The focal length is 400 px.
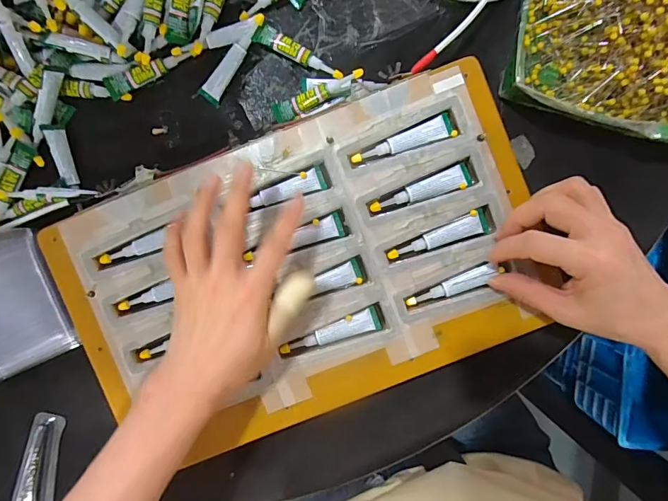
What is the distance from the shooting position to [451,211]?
0.331 m

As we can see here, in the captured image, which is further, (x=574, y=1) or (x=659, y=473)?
(x=659, y=473)

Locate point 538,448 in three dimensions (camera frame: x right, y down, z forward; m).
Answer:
(0.233, 0.226, 0.467)

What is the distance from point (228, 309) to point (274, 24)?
10.17 inches

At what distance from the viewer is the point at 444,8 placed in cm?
36.5

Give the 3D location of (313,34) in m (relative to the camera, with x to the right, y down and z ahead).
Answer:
(-0.019, -0.194, 0.363)

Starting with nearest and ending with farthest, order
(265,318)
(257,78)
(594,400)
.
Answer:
(265,318) → (257,78) → (594,400)

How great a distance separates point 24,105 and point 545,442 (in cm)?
63.1

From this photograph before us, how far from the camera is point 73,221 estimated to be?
330mm

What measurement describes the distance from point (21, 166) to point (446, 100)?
0.372m

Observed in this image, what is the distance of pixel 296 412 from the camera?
1.119 ft

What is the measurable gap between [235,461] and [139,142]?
12.20 inches

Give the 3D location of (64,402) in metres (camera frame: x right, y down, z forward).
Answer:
(-0.259, 0.146, 0.382)

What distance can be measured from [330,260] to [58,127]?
270mm

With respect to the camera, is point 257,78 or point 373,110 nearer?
point 373,110

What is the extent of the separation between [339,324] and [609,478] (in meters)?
0.590

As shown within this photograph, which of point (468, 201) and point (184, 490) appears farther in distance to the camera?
point (184, 490)

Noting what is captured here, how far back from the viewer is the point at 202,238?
27.9 cm

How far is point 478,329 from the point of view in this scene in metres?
0.339

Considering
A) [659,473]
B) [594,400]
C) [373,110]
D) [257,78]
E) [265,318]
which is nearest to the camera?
[265,318]

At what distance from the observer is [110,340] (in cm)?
33.4

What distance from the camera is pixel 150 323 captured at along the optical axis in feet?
1.138

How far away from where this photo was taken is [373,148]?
0.333 m
